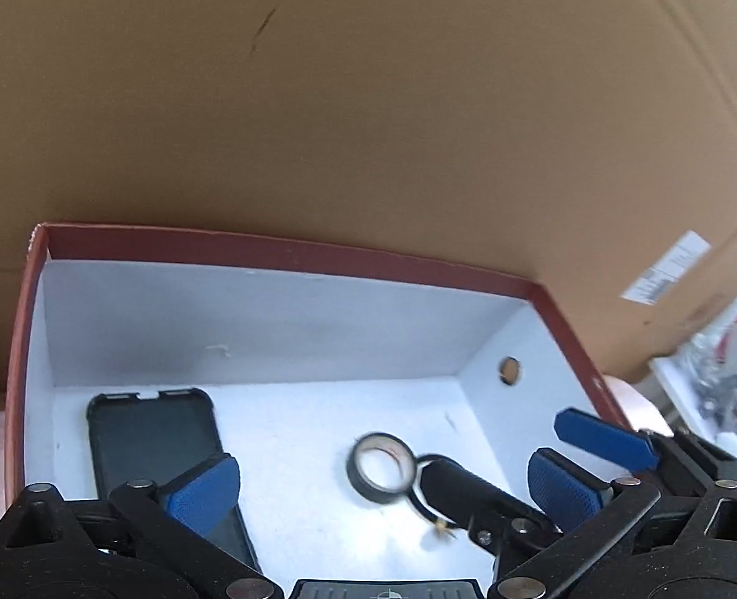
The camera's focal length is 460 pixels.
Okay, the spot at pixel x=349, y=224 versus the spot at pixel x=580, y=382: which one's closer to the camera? The spot at pixel x=349, y=224.
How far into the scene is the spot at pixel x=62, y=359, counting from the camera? 19 cm.
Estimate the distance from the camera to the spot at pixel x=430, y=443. 30 cm.
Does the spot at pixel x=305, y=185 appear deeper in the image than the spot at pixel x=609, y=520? Yep.
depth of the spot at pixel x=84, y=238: 15 cm.
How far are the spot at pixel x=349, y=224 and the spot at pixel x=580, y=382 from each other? 17 cm.
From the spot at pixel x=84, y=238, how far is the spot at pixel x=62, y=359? 8 cm.
